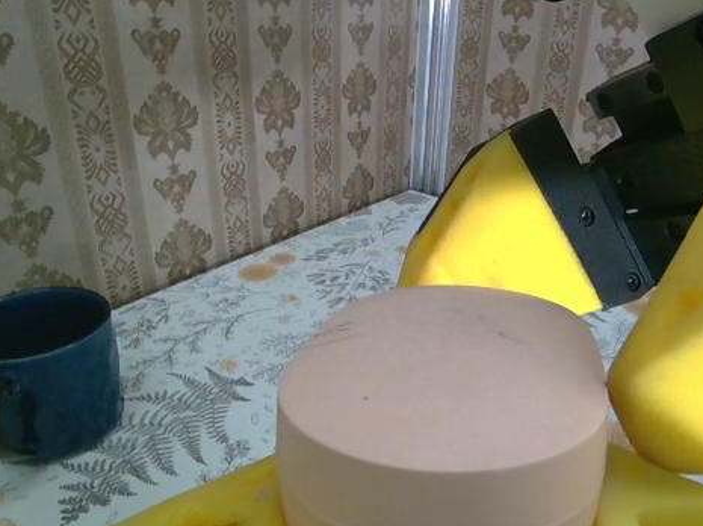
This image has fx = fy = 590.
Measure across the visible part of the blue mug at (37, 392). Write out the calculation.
True size ≈ 11.5 cm
Edges: (22, 292), (48, 459)
Apparent size = √((48 - 22)² + (459 - 292)²) = 169 px
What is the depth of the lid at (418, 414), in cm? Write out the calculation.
True size ≈ 3.4 cm
Edges: (278, 408), (603, 422)
Apparent size = √((603 - 278)² + (422 - 408)²) = 325 px
Depth = focal length × true size / apparent size = 590 × 3.4 / 325 = 6.2 cm
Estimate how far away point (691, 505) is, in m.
0.068
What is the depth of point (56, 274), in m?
0.511
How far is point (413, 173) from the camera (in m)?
0.934
